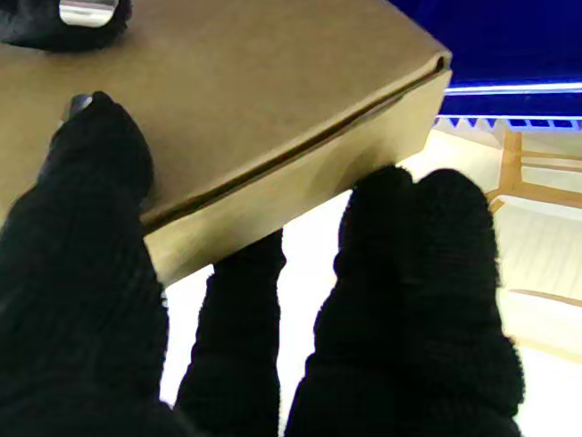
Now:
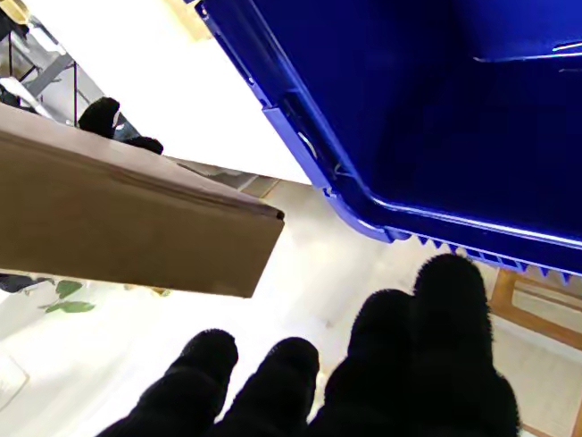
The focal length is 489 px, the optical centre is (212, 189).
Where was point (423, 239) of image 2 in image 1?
[455, 121]
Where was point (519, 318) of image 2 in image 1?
[533, 193]
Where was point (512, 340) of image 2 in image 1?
[531, 216]
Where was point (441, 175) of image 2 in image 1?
[462, 46]
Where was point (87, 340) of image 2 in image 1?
hidden
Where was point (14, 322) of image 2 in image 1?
hidden
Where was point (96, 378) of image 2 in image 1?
hidden
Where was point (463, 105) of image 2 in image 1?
out of view
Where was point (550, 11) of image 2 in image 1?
out of view
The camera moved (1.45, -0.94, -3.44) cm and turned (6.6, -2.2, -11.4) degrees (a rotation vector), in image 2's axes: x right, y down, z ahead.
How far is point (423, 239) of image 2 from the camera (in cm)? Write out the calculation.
Same point in image 1: (455, 121)
Lens distortion: small
Without the rotation = (455, 121) rotated by (-6.6, 2.2, 11.4) degrees = (481, 229)
Shift in x = 481 − 423 = 58 px
Pixels from centre = 481 − 212 = 269 px
Depth = (focal length × move right − pixels from centre × move ahead) ÷ shift = (489 × 1.45 − 269 × (-3.44)) ÷ 58 = (709.05 − (-925.36)) ÷ 58 = 1634.41 ÷ 58 = 28.2 cm
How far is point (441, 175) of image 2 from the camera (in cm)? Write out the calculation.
Same point in image 1: (462, 46)
Lens distortion: small
Without the rotation = (462, 46) rotated by (-6.6, 2.2, 11.4) degrees = (499, 156)
Shift in x = 499 − 441 = 58 px
Pixels from centre = 499 − 212 = 287 px
Depth = (focal length × move right − pixels from centre × move ahead) ÷ shift = (489 × 1.45 − 287 × (-3.44)) ÷ 58 = (709.05 − (-987.28)) ÷ 58 = 1696.33 ÷ 58 = 29.2 cm
